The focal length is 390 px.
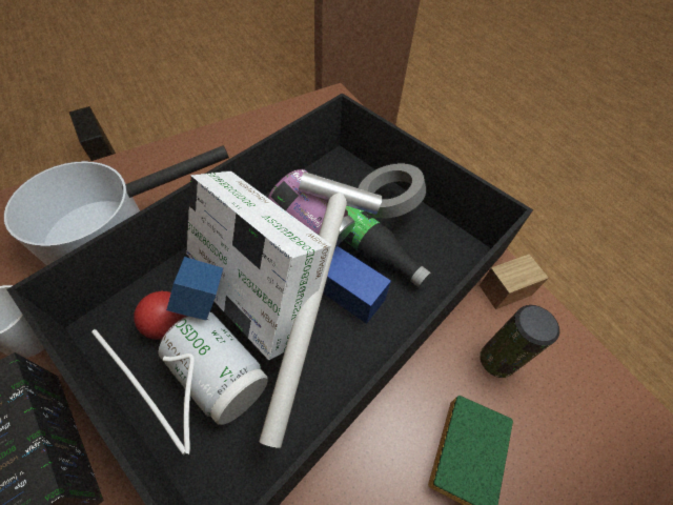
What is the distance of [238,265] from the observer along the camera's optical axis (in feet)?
1.577

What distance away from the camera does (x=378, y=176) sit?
2.260 ft

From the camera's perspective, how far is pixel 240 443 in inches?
19.82

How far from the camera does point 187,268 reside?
479 millimetres

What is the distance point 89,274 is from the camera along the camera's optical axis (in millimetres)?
556

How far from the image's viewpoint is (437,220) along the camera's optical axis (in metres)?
0.725

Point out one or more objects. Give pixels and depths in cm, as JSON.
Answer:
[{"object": "block", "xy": [512, 281], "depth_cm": 59.4}, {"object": "can", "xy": [519, 341], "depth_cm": 47.4}, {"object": "jar", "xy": [215, 367], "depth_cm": 47.1}, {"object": "sponge", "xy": [471, 453], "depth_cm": 47.8}]

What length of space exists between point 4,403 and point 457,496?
519 millimetres

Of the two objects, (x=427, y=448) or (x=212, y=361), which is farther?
(x=427, y=448)

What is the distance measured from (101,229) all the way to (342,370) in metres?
0.408

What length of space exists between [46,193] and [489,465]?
2.540ft

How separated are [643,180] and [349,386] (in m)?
2.033

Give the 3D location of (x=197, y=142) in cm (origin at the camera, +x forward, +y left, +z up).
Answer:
(82.4, 29.2, 23.1)

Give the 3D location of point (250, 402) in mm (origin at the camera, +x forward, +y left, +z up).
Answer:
(515, 112, -196)

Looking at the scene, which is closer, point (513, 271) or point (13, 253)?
point (513, 271)

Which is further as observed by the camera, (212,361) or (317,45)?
(317,45)

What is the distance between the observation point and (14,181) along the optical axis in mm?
1722

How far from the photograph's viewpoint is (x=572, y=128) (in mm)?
2077
